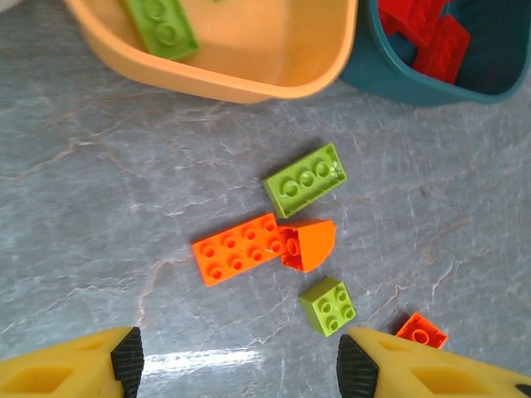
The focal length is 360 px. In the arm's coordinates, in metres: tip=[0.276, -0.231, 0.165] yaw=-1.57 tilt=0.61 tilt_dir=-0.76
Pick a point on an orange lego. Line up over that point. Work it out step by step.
Orange lego: pixel (226, 253)
Where the gripper would land: (141, 261)
Gap right in the picture ≈ 0.056 m
Gap up in the picture ≈ 0.002 m
Picture right, in the arm's axes = (cos(yaw), sin(yaw)) = (cos(-1.57), sin(-1.57)) = (0.001, -1.000)
Picture up, in the arm's axes = (-sin(yaw), cos(yaw)) = (1.000, 0.001)
Move = gap right × picture right + gap up × picture up = 0.056 × (0.001, -1.000) + 0.002 × (1.000, 0.001) = (0.002, -0.056) m
New position = tip + move = (0.276, -0.231) + (0.002, -0.056) = (0.278, -0.287) m
Length of the move = √(0.002² + (-0.056)²) = 0.056 m
Already lined up (within 0.02 m)? 0.056 ≥ 0.02, so no
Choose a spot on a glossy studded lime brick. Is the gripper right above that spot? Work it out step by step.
Glossy studded lime brick: pixel (309, 178)
Where the gripper would land: (141, 261)
Gap right in the picture ≈ 0.124 m
Gap up in the picture ≈ 0.054 m
Picture right, in the arm's axes = (cos(yaw), sin(yaw)) = (cos(-1.57), sin(-1.57)) = (0.001, -1.000)
Picture up, in the arm's axes = (-sin(yaw), cos(yaw)) = (1.000, 0.001)
Move = gap right × picture right + gap up × picture up = 0.124 × (0.001, -1.000) + 0.054 × (1.000, 0.001) = (0.054, -0.124) m
New position = tip + move = (0.276, -0.231) + (0.054, -0.124) = (0.330, -0.355) m
Length of the move = √(0.054² + (-0.124)²) = 0.135 m
Lined up (within 0.02 m)? 0.135 ≥ 0.02, so no
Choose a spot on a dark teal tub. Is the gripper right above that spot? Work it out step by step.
Dark teal tub: pixel (495, 19)
Where the gripper would land: (141, 261)
Gap right in the picture ≈ 0.290 m
Gap up in the picture ≈ 0.188 m
Picture right, in the arm's axes = (cos(yaw), sin(yaw)) = (cos(-1.57), sin(-1.57)) = (0.001, -1.000)
Picture up, in the arm's axes = (-sin(yaw), cos(yaw)) = (1.000, 0.001)
Move = gap right × picture right + gap up × picture up = 0.290 × (0.001, -1.000) + 0.188 × (1.000, 0.001) = (0.188, -0.290) m
New position = tip + move = (0.276, -0.231) + (0.188, -0.290) = (0.464, -0.521) m
Length of the move = √(0.188² + (-0.290)²) = 0.346 m
Lined up (within 0.02 m)? 0.346 ≥ 0.02, so no
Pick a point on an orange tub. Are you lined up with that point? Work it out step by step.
Orange tub: pixel (271, 44)
Where the gripper would land: (141, 261)
Gap right in the picture ≈ 0.096 m
Gap up in the picture ≈ 0.152 m
Picture right, in the arm's axes = (cos(yaw), sin(yaw)) = (cos(-1.57), sin(-1.57)) = (0.001, -1.000)
Picture up, in the arm's axes = (-sin(yaw), cos(yaw)) = (1.000, 0.001)
Move = gap right × picture right + gap up × picture up = 0.096 × (0.001, -1.000) + 0.152 × (1.000, 0.001) = (0.152, -0.096) m
New position = tip + move = (0.276, -0.231) + (0.152, -0.096) = (0.428, -0.327) m
Length of the move = √(0.152² + (-0.096)²) = 0.180 m
Lined up (within 0.02 m)? 0.180 ≥ 0.02, so no
